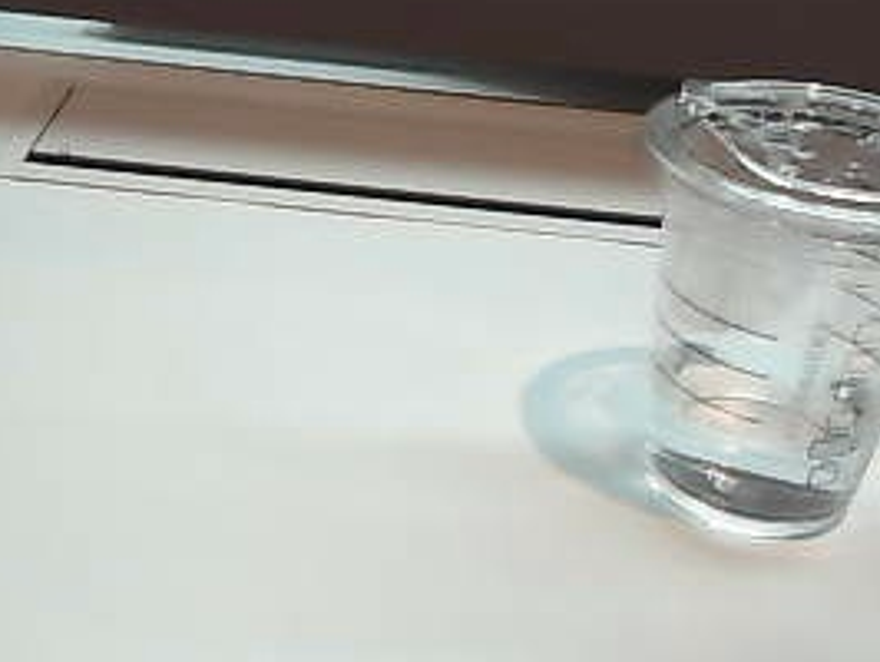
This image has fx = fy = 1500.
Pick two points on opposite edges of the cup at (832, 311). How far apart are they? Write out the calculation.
Real size: about 12.4 cm
Endpoints: (832, 87), (832, 527)
Apparent size = 527 - 87 = 440 px
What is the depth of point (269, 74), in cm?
74.5
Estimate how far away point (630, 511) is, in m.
0.43
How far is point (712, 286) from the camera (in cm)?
39.4
